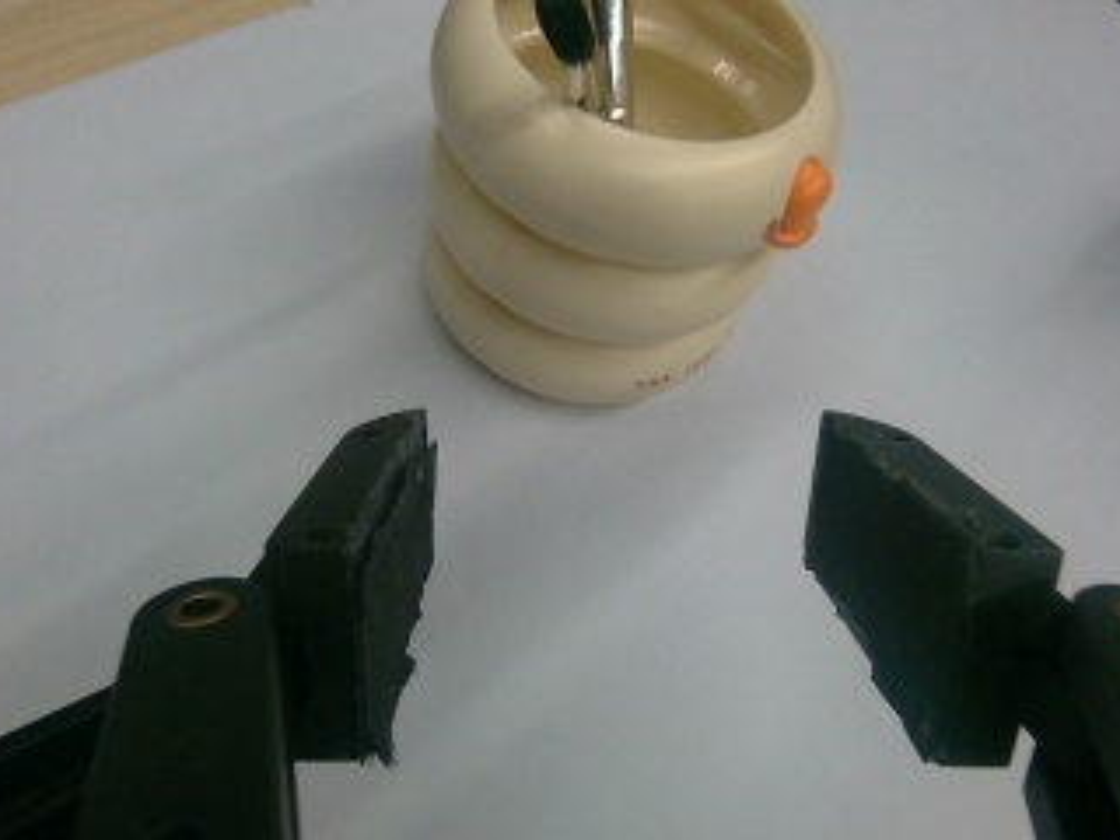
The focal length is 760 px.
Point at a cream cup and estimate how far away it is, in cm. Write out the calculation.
Position in the image: (677, 194)
Edges: (442, 134), (838, 134)
Span in pixels = 838 − 442 = 396 px
Real span ≈ 9.1 cm
Depth = focal length × real span / span in pixels = 760 × 9.1 / 396 = 17.5 cm
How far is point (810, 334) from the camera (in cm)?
27.2
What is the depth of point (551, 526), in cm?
22.0
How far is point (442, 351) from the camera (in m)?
0.240
